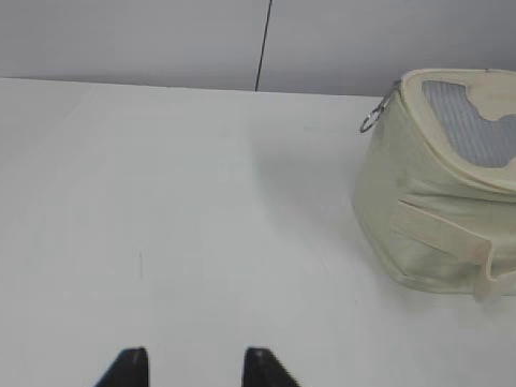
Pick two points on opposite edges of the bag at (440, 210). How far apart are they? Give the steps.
Actual size: about 20.1 cm
Endpoints: (440, 70), (440, 292)
Apparent size = 292 - 70 = 222 px
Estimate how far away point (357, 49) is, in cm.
74.6
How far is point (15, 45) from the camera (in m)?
0.724
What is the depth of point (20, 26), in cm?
70.6
